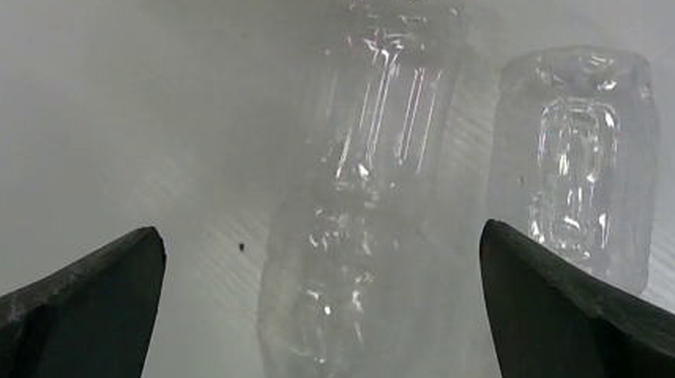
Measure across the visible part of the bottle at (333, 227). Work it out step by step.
Actual span ≈ 6.7 cm
Edges: (274, 216), (411, 242)
Span in the image = sqrt((411 - 274)^2 + (242 - 216)^2) = 139 px
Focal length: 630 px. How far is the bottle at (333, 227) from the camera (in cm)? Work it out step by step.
Depth = focal length * actual span / span in the image = 630 * 6.7 / 139 = 30.4 cm
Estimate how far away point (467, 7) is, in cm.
29.3
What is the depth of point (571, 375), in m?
0.091
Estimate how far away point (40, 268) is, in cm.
32.5
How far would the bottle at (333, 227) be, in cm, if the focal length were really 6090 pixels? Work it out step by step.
Depth = focal length * actual span / span in the image = 6090 * 6.7 / 139 = 293.5 cm
